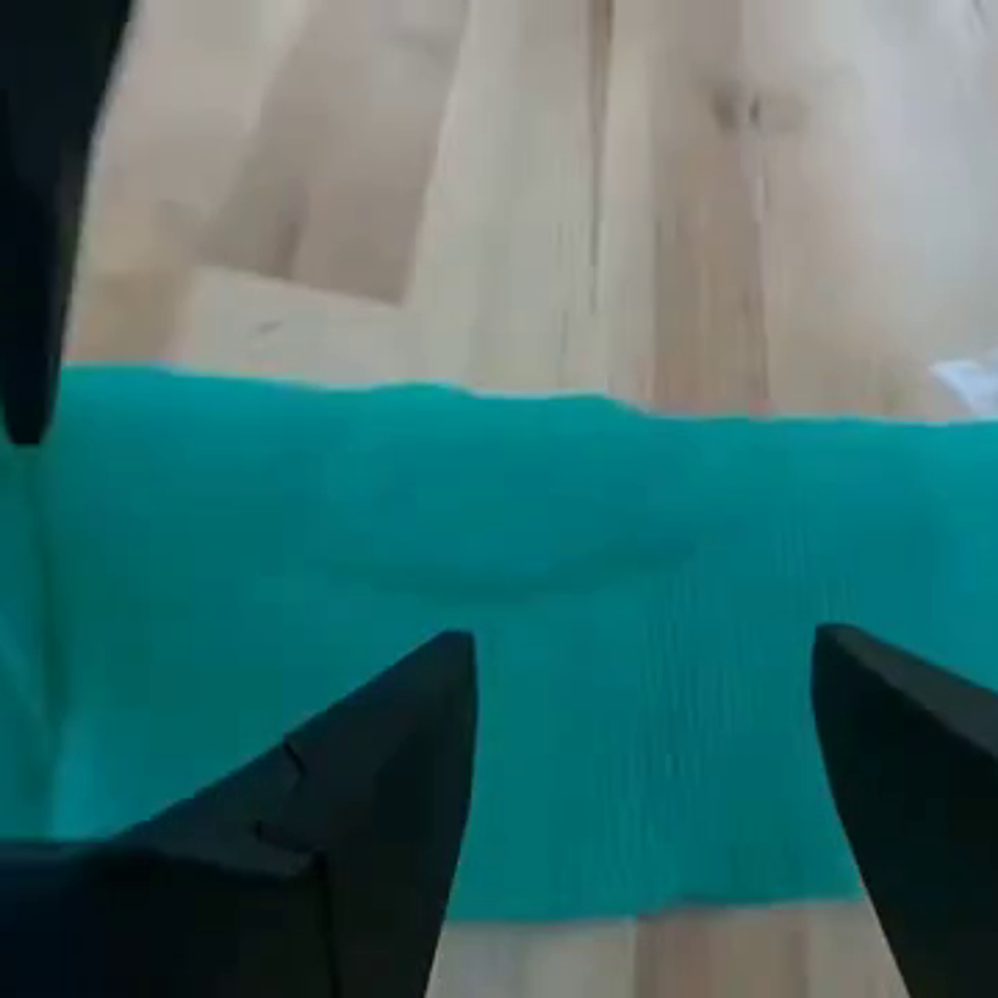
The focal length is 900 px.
The gripper's remaining advance to be level with the teal cloth at (275,525) is 62 millimeters.
The side of the gripper that the teal cloth at (275,525) is on is the left.
